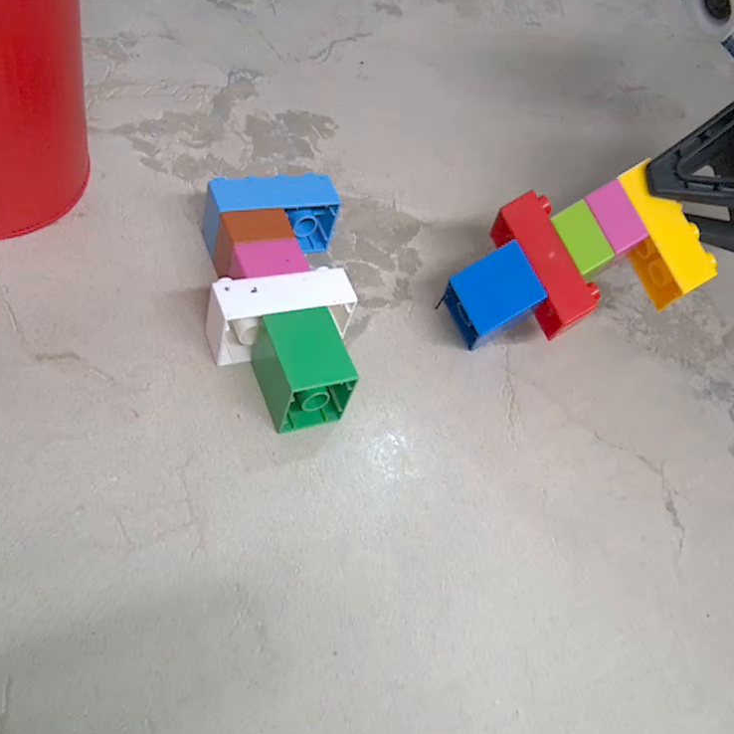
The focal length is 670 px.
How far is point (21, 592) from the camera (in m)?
0.238
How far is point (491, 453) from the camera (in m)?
0.328
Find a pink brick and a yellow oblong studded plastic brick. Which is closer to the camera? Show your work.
Pink brick: at (257, 256), depth ≈ 30.0 cm
Yellow oblong studded plastic brick: at (674, 265), depth ≈ 33.7 cm
Depths: 30.0 < 33.7
Closer: pink brick
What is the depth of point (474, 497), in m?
0.313
